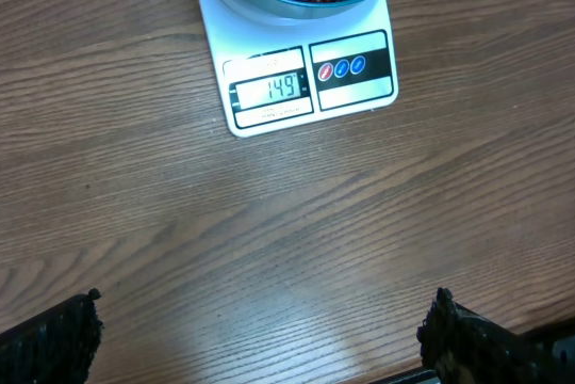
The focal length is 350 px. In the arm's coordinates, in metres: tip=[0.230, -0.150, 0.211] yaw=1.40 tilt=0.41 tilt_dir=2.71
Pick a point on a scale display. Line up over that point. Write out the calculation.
Scale display: pixel (270, 90)
Spot straight below the gripper: (240, 214)
Offset right in the picture: about 0.025 m
Offset up in the picture: about 0.108 m
Picture right, in the arm's axes = (cos(yaw), sin(yaw)) = (cos(1.40), sin(1.40)) = (0.170, 0.985)
Picture up, in the arm's axes = (-sin(yaw), cos(yaw)) = (-0.985, 0.170)
Move = offset right * picture right + offset up * picture up = 0.025 * (0.170, 0.985) + 0.108 * (-0.985, 0.170) = (-0.102, 0.043) m
New position = tip + move = (0.230, -0.150) + (-0.102, 0.043) = (0.128, -0.107) m
Length of the move = sqrt((-0.102)^2 + 0.043^2) = 0.111 m
Lined up to begin with (within 0.02 m)? 0.111 >= 0.02, so no
